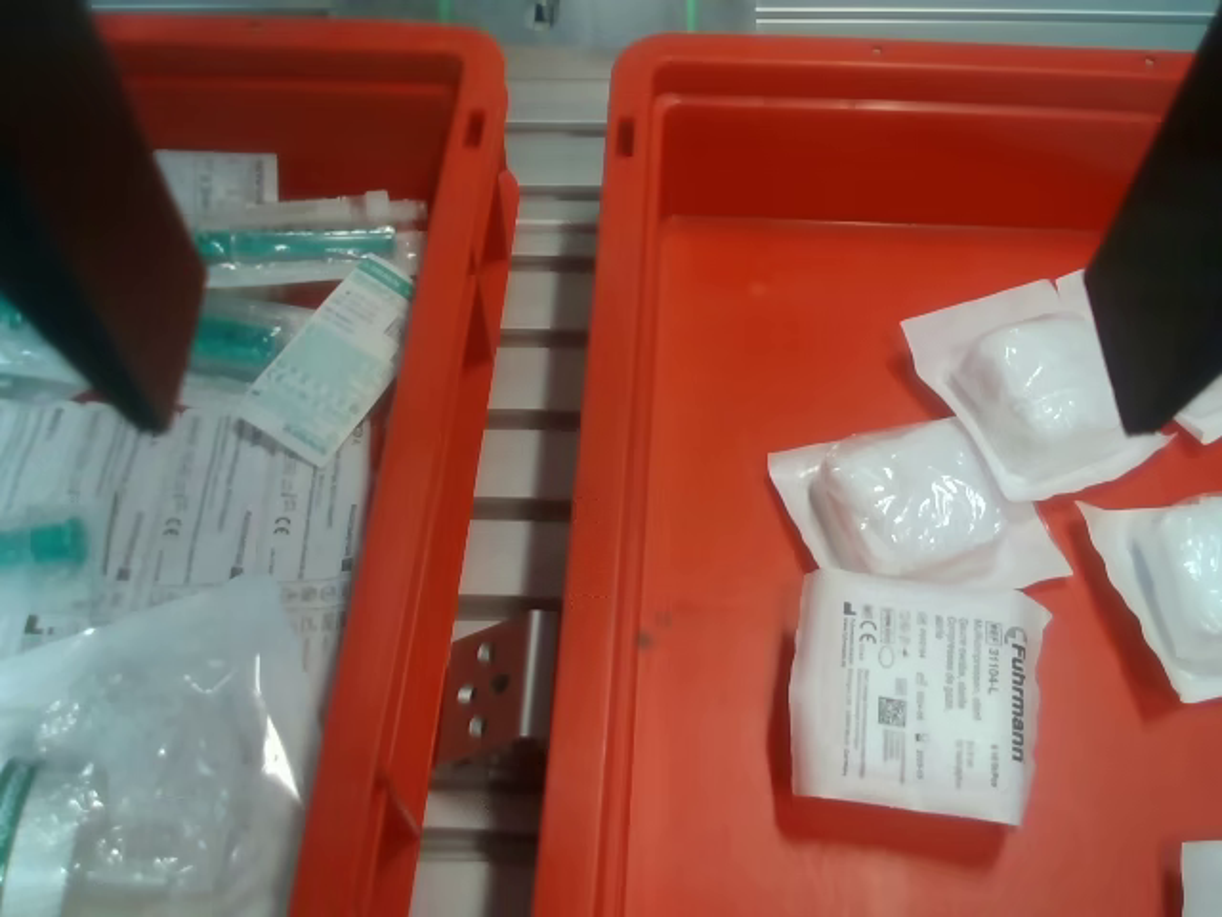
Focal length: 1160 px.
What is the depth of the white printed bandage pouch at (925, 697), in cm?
34.3
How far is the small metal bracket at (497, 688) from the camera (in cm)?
36.3
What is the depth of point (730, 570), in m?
0.409
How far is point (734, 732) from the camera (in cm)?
37.8
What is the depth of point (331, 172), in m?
0.484
